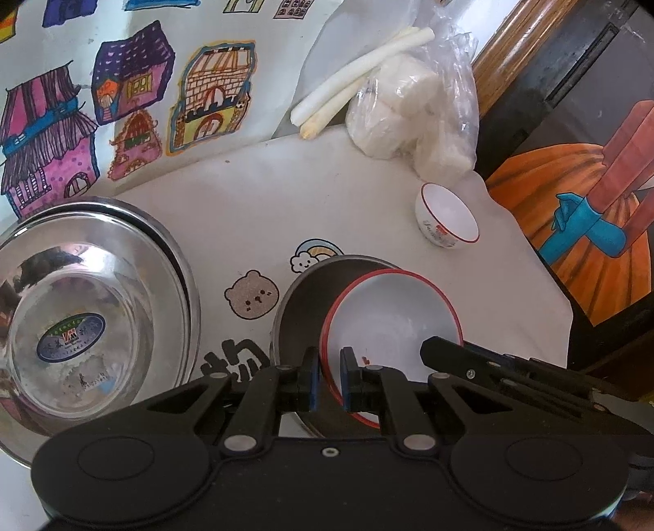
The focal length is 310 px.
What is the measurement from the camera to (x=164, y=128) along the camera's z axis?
19.5cm

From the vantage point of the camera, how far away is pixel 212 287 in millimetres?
201

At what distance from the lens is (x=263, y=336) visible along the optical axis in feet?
0.655

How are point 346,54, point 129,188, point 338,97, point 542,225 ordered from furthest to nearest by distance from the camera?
1. point 542,225
2. point 338,97
3. point 346,54
4. point 129,188

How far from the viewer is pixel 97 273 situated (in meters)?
0.155

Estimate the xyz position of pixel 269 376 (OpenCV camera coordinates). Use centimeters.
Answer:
(-1.9, 3.2, 9.3)

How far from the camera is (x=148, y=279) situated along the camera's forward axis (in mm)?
162

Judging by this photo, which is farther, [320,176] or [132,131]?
[320,176]

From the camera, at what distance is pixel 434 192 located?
0.347 m

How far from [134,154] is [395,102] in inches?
11.09

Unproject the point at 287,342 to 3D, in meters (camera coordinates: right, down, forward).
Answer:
(-0.021, 0.035, 0.154)

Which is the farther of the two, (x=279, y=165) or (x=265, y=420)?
(x=279, y=165)

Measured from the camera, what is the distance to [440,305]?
0.172 m

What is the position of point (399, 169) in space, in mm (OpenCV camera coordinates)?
(98, -143, 397)

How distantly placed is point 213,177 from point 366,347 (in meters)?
0.195

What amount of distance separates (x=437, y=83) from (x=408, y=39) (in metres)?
0.077

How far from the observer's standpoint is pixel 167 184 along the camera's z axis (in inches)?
8.84

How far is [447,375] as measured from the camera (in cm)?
9.0

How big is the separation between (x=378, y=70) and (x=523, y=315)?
36.5 cm

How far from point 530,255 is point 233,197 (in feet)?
1.629

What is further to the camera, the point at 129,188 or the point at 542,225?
the point at 542,225

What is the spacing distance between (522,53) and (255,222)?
1.715 feet

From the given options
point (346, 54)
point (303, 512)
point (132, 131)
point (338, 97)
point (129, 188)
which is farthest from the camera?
point (338, 97)
